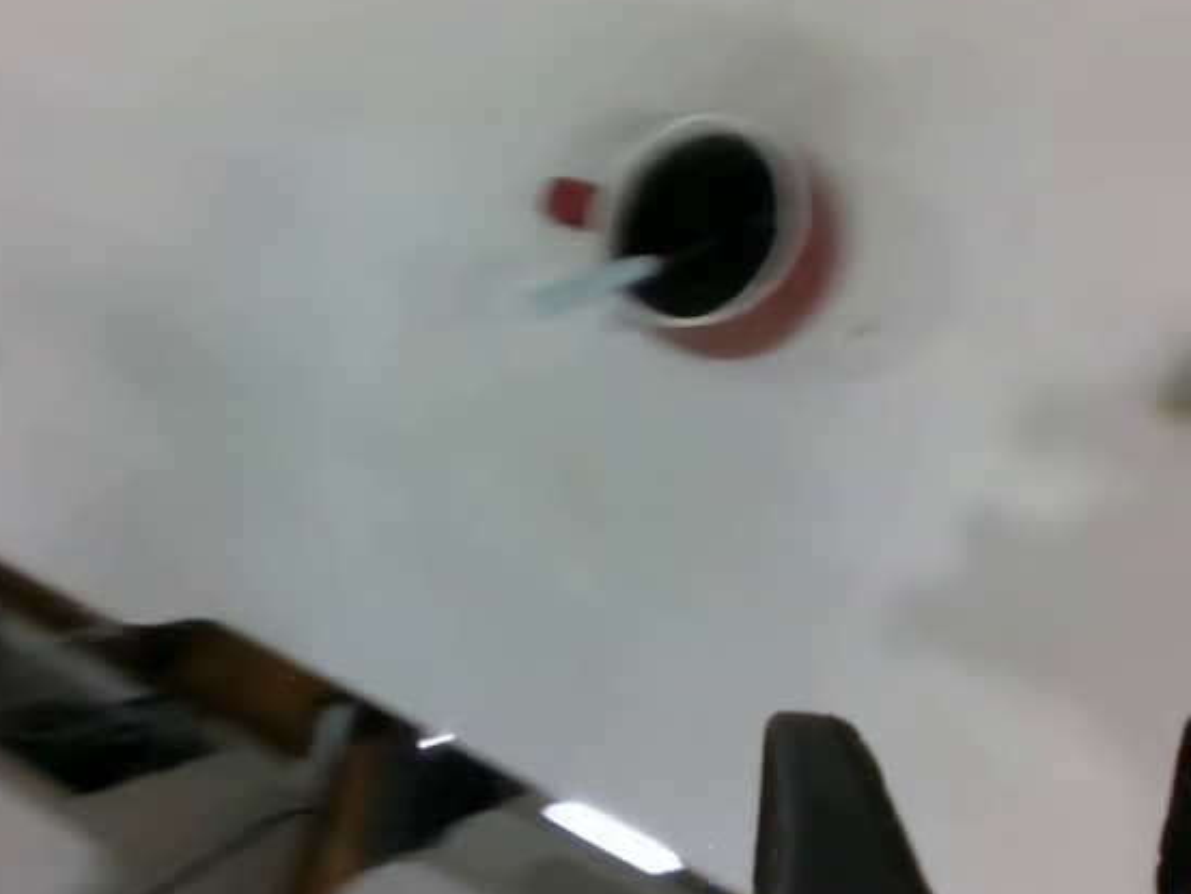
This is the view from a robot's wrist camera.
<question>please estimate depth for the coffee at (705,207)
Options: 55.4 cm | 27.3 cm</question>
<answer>55.4 cm</answer>
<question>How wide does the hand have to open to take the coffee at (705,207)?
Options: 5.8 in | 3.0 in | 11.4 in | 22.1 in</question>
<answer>3.0 in</answer>
